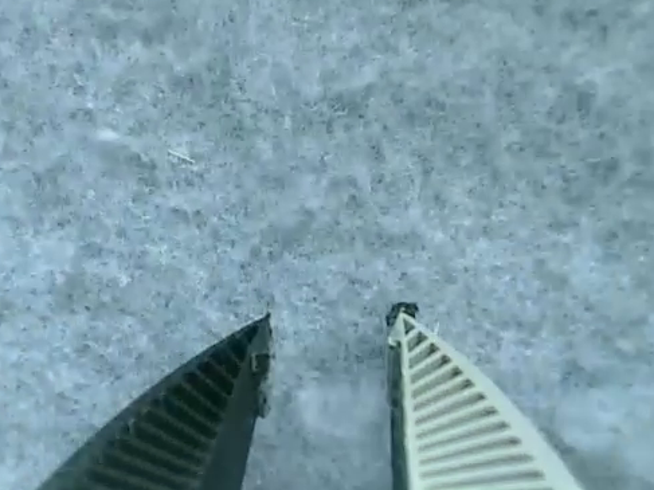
Question: Find the depth of the point at x=220, y=42.
Answer: roughly 5.3 in

Question: So how far away from us is the point at x=242, y=363 in this picture?
Answer: roughly 4.6 in

Question: The point at x=242, y=356 is how far from the camera?
Answer: roughly 4.8 in

Question: At what distance from the camera does the point at x=219, y=253 appear?
Answer: roughly 5.2 in

Question: 3 in: is the point at x=129, y=236 farther than that from the camera?
Answer: yes

Question: I'd like the distance from the camera to the point at x=496, y=206.
Answer: roughly 5.1 in

Question: How far into the scene is the point at x=642, y=97, counting from the camera?
Answer: roughly 5.1 in

Question: Could you tell me how far apart the point at x=242, y=363 and the point at x=242, y=356 really are?
Answer: roughly 0.2 in

